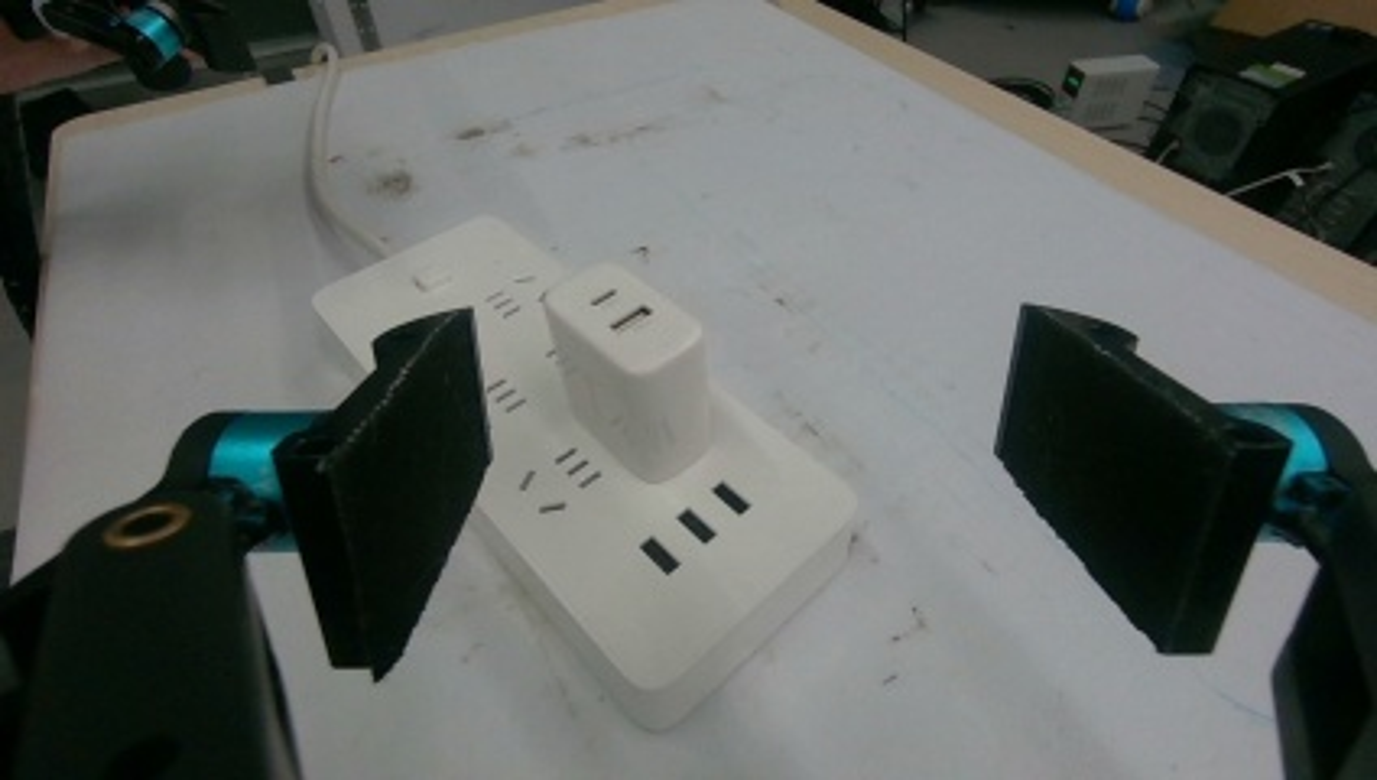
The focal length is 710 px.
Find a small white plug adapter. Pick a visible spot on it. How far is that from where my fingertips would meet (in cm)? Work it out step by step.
Where the fingertips would meet: pixel (743, 430), depth ≈ 11.2 cm
Small white plug adapter: pixel (628, 339), depth ≈ 18.6 cm
Ahead = object depth - fingertip depth = 18.6 - 11.2 = 7.4 cm
Right of the fingertips ≈ -2.4 cm
Down from the fingertips ≈ -2.0 cm
Total distance = √(ahead² + right² + down²) = √(7.4² + (-2.4)² + (-2.0)²) = 8.0 cm
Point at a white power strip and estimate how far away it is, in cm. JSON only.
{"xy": [670, 567], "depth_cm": 19.4}
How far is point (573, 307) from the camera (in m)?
0.197
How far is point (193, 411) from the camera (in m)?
0.279
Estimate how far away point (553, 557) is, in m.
0.197
